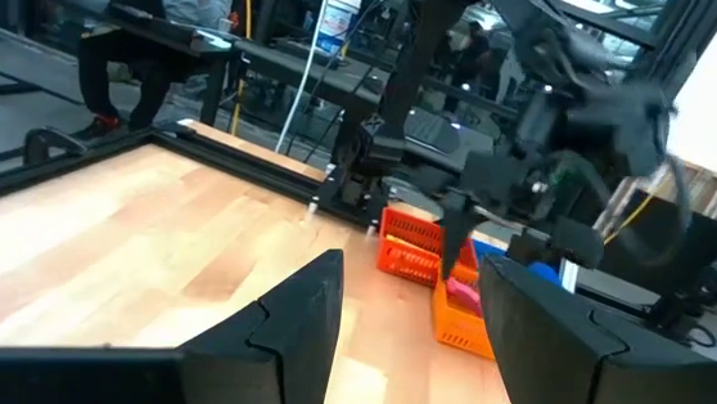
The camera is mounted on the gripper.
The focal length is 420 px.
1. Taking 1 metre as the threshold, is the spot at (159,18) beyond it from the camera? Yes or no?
Yes
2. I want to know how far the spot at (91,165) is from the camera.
Depth: 0.61 metres.
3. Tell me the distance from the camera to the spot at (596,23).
Roughly 3.34 metres.
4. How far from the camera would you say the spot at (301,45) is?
Close to 1.25 metres.
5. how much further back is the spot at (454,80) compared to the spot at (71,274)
3.13 metres.
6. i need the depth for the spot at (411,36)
Somewhere near 0.61 metres.
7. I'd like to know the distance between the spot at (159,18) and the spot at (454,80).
About 2.37 metres, straight-line.
